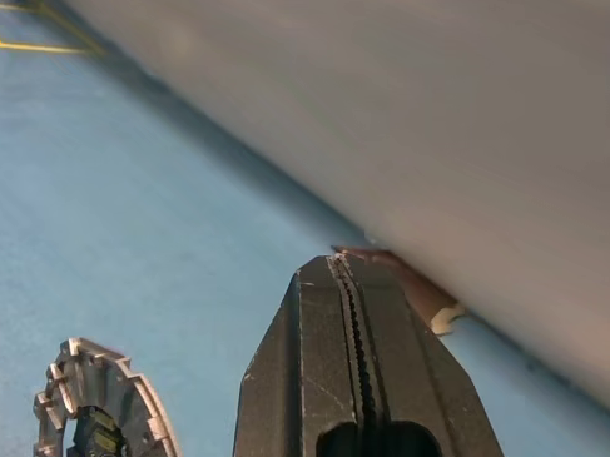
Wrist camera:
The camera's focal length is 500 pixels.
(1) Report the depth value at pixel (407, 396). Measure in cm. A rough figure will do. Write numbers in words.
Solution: seven centimetres
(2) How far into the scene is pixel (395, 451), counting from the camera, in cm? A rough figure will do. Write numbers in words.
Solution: six centimetres
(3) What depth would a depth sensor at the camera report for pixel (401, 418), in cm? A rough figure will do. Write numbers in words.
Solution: six centimetres
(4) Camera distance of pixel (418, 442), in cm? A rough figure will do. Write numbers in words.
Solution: six centimetres
